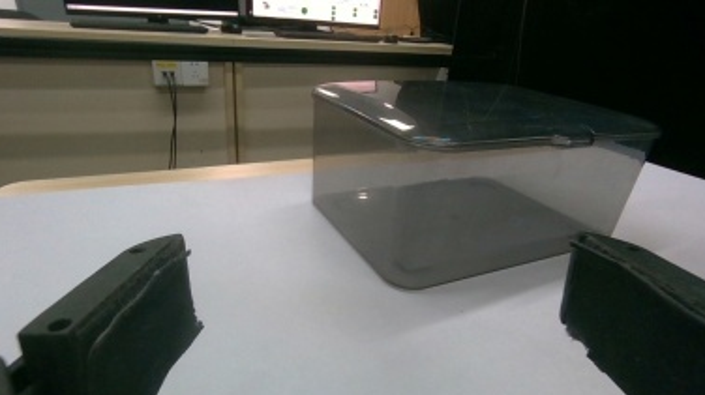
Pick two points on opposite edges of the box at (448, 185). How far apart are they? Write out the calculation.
Real size ≈ 25.7 cm
Opposite edges: (314, 185), (634, 185)
Size in the image = 634 − 314 = 320 px
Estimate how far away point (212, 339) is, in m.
0.218
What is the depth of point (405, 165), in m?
0.233
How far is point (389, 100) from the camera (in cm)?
29.6
